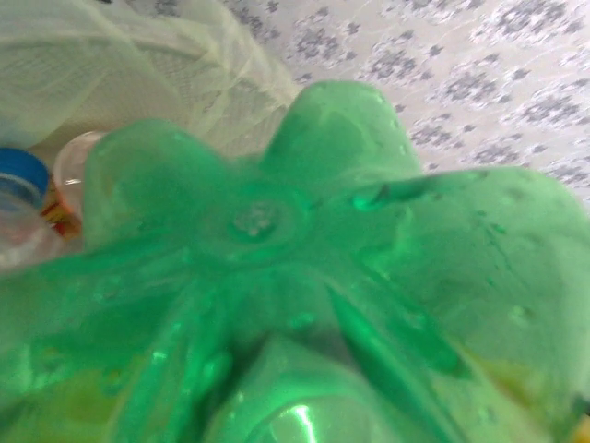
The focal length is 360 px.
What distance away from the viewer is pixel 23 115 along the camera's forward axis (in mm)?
131

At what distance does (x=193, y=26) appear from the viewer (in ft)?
0.43

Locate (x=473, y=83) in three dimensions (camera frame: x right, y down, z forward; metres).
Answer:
(0.186, -0.148, 0.384)

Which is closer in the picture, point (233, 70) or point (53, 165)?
point (233, 70)

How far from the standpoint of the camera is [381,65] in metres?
0.40

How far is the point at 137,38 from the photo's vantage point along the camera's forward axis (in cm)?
11.6

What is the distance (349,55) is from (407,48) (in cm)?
6.2

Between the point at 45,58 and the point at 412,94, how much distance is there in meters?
0.39

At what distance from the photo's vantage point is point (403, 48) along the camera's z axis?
374 mm

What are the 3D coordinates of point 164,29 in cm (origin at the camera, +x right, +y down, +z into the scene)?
(-4.7, -6.6, 12.4)

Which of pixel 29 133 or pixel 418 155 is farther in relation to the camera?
pixel 418 155

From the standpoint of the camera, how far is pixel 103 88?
0.443ft

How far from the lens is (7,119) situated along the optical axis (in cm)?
12.9

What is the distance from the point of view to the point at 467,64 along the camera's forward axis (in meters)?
0.37

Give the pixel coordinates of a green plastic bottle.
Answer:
(304, 278)

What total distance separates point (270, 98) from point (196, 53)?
0.04 m

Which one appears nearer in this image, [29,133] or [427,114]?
[29,133]

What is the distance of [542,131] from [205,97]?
415mm
